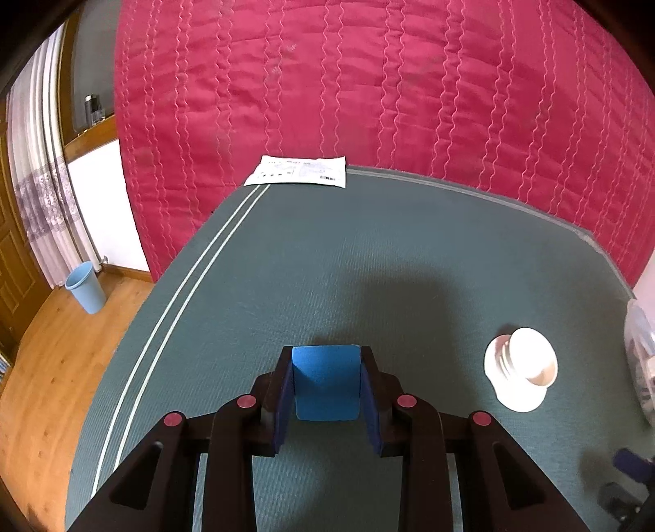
[INFO] sensor-to-spot at pixel (429, 158) distance: 0.373 m
[INFO] sensor-to-spot at pixel (360, 321) distance: 0.173 m
[INFO] the spot at pixel (499, 198) z-depth: 0.366 m
[INFO] camera depth of the spot at pixel (366, 221): 0.266 m
[INFO] the spot at pixel (398, 358) depth: 0.153 m
[INFO] estimated depth of the spot at pixel (360, 199): 0.303 m
[INFO] line length the spot at pixel (360, 321) to the spot at pixel (366, 221): 0.135 m
[INFO] the spot at pixel (509, 119) depth: 0.285 m
